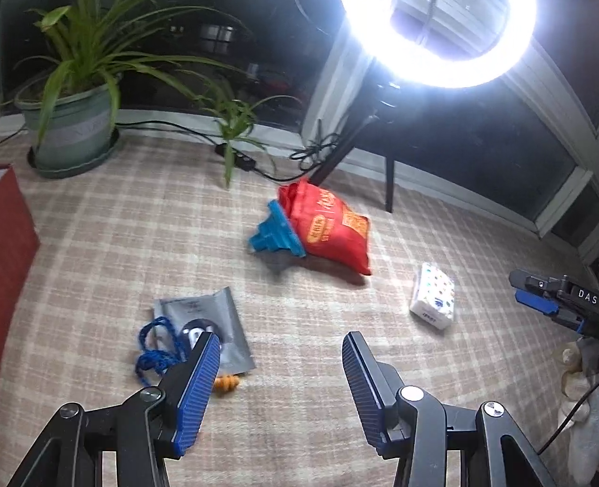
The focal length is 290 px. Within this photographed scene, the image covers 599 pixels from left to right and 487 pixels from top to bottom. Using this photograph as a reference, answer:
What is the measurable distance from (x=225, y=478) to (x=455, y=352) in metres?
0.285

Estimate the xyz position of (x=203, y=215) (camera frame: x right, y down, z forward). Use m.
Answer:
(-0.108, -0.033, 0.317)

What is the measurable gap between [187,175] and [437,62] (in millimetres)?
348

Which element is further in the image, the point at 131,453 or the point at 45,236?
the point at 45,236

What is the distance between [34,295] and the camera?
17.8 centimetres

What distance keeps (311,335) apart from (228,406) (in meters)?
0.101

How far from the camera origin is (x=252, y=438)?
0.175 meters

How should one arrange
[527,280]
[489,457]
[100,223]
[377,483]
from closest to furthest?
1. [489,457]
2. [377,483]
3. [527,280]
4. [100,223]

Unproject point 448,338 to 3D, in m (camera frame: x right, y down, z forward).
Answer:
(0.184, 0.113, 0.308)

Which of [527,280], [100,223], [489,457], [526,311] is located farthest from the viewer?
[526,311]

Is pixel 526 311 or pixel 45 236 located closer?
pixel 45 236

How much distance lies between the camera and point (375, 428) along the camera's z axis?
6.9cm

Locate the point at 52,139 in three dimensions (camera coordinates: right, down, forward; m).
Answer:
(-0.295, -0.135, 0.241)

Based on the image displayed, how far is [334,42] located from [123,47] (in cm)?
31.2

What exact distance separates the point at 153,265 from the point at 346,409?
21.9 centimetres

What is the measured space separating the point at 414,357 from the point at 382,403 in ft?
0.775

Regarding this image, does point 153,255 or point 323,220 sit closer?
point 153,255

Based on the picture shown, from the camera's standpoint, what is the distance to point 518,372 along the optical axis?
307 millimetres

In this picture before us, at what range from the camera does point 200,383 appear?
0.283 ft

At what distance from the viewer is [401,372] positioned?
25.6cm

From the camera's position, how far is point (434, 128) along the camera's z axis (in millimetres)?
517

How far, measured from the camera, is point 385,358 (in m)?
0.262

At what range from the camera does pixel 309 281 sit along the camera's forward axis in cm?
30.0
